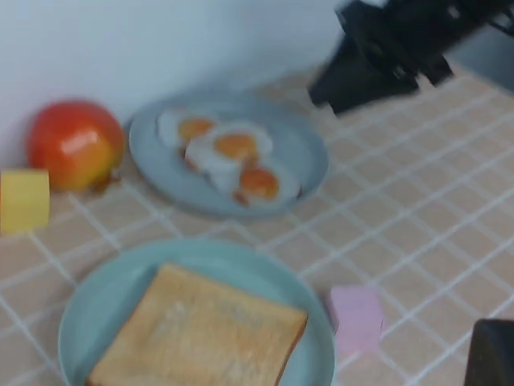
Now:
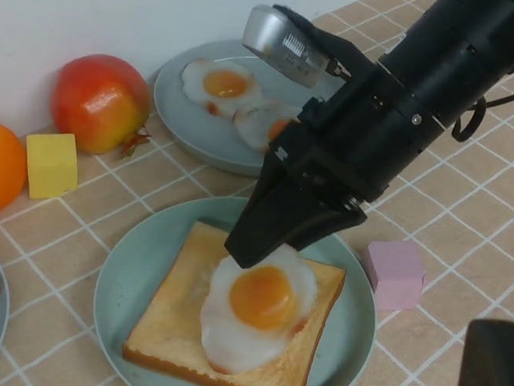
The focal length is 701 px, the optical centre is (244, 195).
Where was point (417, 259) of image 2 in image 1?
[376, 304]
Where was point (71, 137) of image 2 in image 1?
[45, 174]
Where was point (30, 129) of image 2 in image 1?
[5, 166]
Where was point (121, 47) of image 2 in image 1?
[99, 91]
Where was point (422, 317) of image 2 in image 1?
[380, 361]
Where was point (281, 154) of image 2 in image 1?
moved
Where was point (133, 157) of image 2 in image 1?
[104, 196]
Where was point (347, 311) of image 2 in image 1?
[308, 355]
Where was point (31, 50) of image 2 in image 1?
[11, 89]
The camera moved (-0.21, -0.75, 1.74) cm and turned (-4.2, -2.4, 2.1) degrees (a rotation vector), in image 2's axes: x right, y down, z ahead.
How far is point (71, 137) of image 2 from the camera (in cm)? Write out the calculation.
Match in image 1: (45, 174)
Lens distortion: small
Corrected for the turn = (45, 174) rotated by (4.2, 2.4, -2.1) degrees = (74, 130)
Disparity in y = 130 - 137 = -7 px, too small to triangulate
Depth by eye ~ 54.5 cm
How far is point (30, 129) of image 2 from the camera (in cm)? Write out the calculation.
Match in image 1: (5, 166)
Lens distortion: small
Corrected for the turn = (5, 166) rotated by (4.2, 2.4, -2.1) degrees = (34, 123)
Disparity in y = 123 - 129 = -6 px, too small to triangulate
Depth by eye ~ 59.7 cm
